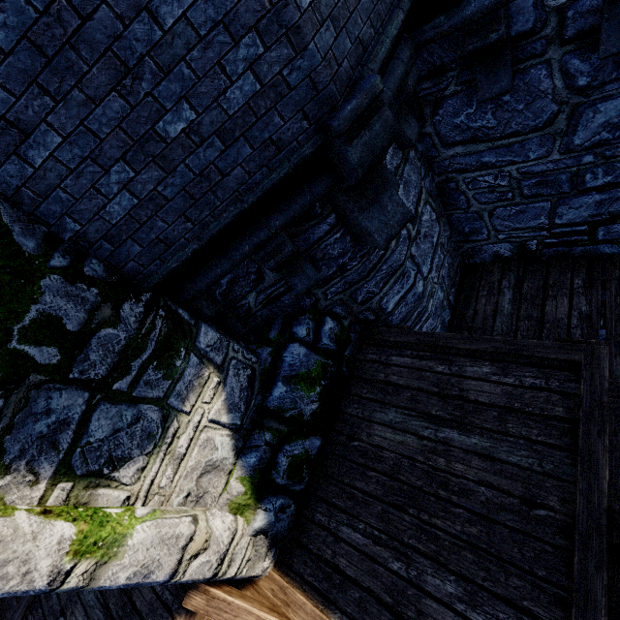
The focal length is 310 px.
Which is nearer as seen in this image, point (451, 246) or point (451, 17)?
point (451, 17)

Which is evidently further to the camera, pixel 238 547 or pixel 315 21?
pixel 238 547

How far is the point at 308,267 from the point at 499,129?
10.0ft

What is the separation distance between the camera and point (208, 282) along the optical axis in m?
2.80

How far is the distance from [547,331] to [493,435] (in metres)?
2.97

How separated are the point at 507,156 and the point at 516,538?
4.30 metres

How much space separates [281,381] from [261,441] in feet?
2.10

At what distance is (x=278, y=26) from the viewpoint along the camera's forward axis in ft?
5.79

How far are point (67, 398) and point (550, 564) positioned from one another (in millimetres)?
3516

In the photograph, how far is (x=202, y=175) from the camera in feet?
7.04

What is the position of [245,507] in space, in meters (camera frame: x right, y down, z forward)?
(-0.64, 1.95, 3.06)

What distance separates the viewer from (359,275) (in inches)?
149

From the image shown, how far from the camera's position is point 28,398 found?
1922 millimetres

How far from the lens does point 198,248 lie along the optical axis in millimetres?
2445

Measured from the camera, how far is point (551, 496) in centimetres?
235

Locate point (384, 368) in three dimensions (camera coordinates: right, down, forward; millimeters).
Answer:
(880, 696, 3682)

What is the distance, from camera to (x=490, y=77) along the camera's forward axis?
333cm

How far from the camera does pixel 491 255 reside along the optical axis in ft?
18.9

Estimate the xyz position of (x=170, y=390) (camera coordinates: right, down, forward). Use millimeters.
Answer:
(-1173, 678, 2598)

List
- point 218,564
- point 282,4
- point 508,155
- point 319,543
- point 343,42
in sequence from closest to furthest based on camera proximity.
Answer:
point 282,4, point 343,42, point 218,564, point 319,543, point 508,155

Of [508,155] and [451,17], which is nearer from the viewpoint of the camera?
[451,17]

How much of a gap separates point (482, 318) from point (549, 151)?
263cm

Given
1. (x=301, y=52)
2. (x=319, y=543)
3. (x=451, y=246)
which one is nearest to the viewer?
(x=301, y=52)
